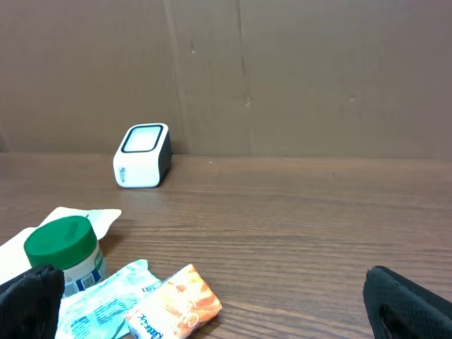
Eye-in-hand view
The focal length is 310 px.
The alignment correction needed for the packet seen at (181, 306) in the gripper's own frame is four centimetres left and sixteen centimetres down.
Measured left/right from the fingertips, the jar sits sixteen centimetres left.
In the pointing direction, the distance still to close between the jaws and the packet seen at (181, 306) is thirteen centimetres.
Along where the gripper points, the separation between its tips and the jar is seventeen centimetres.
